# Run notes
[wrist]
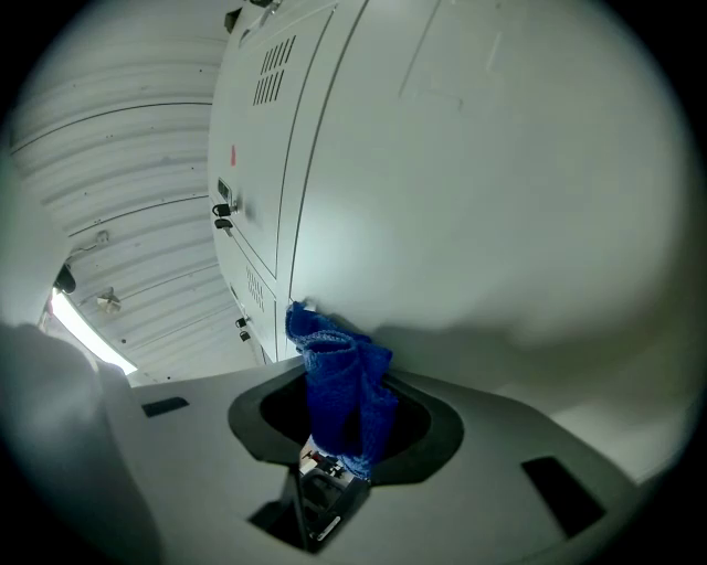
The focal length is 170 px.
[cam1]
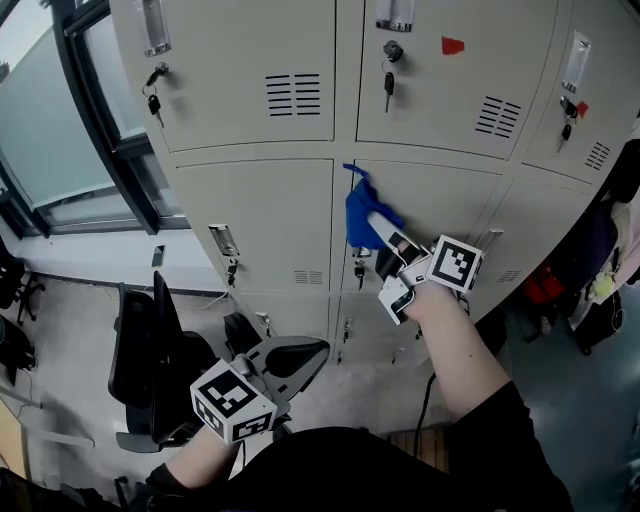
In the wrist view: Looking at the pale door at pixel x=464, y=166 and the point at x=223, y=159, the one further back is the point at x=223, y=159.
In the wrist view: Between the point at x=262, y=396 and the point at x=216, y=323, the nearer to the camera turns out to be the point at x=262, y=396.
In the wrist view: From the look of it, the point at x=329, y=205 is 9.2 centimetres from the camera.
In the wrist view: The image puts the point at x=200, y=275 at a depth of 137.5 centimetres.
